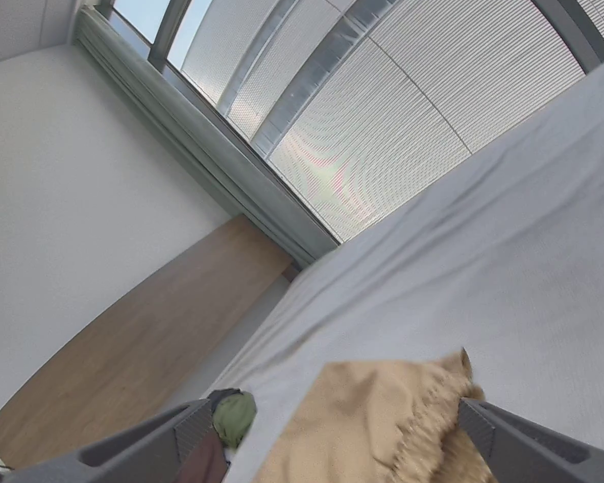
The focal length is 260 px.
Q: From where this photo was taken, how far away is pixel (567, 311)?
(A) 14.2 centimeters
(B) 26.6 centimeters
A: (A) 14.2 centimeters
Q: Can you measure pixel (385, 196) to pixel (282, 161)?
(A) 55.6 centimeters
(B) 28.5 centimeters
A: (A) 55.6 centimeters
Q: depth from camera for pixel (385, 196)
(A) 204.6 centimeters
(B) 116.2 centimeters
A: (B) 116.2 centimeters
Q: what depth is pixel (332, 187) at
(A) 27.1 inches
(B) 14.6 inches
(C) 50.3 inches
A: (C) 50.3 inches
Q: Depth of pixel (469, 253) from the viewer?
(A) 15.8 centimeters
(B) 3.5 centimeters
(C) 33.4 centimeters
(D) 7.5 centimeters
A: (C) 33.4 centimeters
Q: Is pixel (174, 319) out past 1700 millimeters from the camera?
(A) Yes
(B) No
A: (B) No
